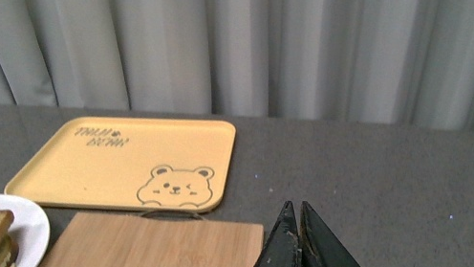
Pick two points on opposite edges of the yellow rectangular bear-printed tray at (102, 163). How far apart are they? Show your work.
Actual size ≈ 31.3 cm
Edges: (30, 160), (228, 167)
Size in pixels = √((228 - 30)² + (167 - 160)²) = 198 px
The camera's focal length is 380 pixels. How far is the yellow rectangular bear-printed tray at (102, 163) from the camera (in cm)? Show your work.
Distance from the camera = focal length × actual size / size in pixels = 380 × 31.3 / 198 = 60.1 cm
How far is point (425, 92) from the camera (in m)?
0.720
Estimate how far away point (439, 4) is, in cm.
64.0
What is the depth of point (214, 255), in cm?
42.0
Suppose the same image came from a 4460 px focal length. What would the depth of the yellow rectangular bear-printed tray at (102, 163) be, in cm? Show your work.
Distance from the camera = focal length × actual size / size in pixels = 4460 × 31.3 / 198 = 705.0 cm
